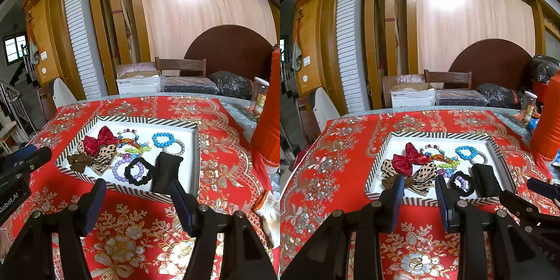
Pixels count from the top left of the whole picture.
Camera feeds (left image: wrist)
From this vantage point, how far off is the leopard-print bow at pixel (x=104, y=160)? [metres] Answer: 0.287 metres.
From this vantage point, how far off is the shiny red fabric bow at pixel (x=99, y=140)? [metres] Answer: 0.342 metres.
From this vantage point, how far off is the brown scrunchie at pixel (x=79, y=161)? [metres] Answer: 0.281 metres.
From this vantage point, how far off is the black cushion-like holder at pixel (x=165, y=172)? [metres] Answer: 0.233 metres.
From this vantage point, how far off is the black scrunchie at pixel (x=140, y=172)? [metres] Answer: 0.277 metres.
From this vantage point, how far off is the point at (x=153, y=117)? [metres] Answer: 0.464 metres.
